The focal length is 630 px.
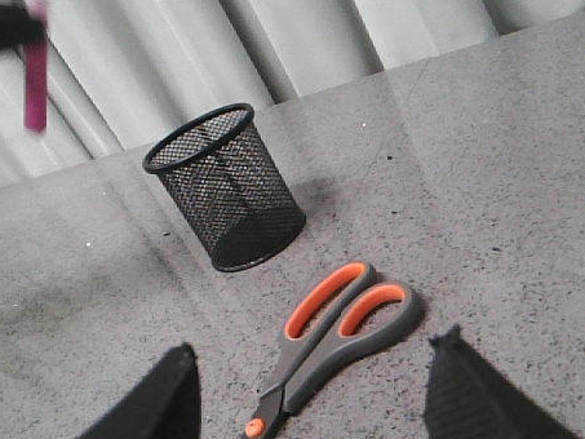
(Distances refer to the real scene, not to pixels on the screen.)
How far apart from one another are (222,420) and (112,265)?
0.292m

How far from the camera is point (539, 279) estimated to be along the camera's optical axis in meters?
0.315

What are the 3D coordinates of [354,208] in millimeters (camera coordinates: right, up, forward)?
(47, 8, 473)

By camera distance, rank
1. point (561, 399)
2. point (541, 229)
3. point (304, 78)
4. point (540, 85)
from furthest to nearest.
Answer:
1. point (304, 78)
2. point (540, 85)
3. point (541, 229)
4. point (561, 399)

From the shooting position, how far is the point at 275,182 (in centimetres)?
47.3

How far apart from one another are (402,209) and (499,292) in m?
0.129

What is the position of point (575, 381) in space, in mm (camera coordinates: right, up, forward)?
(115, -66, 255)

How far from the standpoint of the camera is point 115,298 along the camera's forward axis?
527 mm

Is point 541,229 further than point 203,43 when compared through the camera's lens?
No

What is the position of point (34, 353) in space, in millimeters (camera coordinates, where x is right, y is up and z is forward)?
(-203, -105, 511)

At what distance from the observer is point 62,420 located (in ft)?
1.346

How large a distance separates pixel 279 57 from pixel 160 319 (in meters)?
0.408

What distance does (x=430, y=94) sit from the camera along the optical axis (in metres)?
0.593

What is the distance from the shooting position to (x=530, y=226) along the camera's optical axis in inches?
13.99

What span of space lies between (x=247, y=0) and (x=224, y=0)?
0.144ft

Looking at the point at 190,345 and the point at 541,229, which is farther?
the point at 190,345

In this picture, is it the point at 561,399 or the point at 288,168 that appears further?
the point at 288,168

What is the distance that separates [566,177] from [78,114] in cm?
75.1

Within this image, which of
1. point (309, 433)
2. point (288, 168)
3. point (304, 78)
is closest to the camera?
point (309, 433)

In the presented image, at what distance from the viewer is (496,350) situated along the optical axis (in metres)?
0.289

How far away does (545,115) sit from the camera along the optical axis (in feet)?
1.505

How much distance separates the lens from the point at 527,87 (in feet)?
1.685

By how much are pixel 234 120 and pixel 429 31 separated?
0.290m
